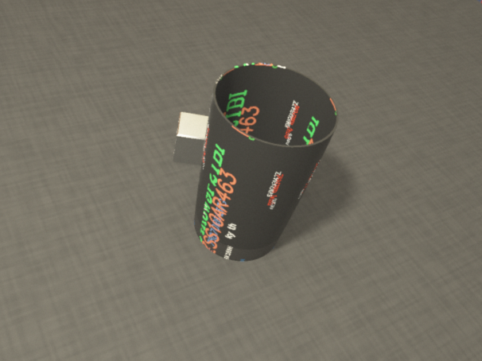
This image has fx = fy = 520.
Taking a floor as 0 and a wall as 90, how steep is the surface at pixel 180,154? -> 90 degrees.
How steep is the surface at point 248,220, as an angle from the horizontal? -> 87 degrees.
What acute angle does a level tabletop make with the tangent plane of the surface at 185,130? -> 0 degrees.
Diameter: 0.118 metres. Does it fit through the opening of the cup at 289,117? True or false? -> False.
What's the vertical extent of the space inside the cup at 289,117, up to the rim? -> 0.112 metres.
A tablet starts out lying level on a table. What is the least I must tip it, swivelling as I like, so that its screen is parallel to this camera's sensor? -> 44 degrees.
